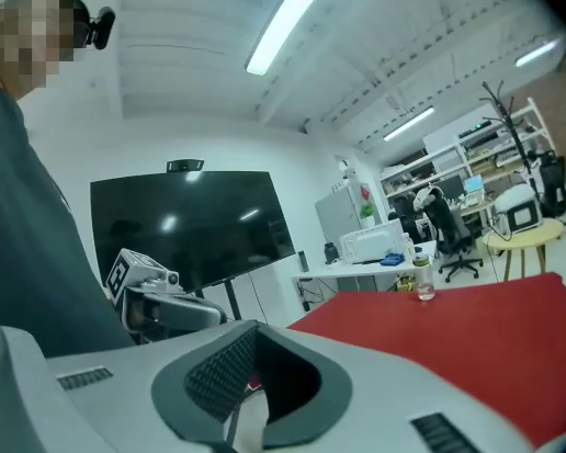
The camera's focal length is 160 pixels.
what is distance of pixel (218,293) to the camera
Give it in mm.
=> Maybe 1248mm.
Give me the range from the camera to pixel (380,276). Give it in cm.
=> 174.0cm, roughly.
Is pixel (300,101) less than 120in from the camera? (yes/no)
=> yes
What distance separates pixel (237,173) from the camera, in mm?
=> Somewhere near 1194mm.
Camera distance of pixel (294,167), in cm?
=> It's roughly 224.4cm from the lens.
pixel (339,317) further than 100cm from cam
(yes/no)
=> no
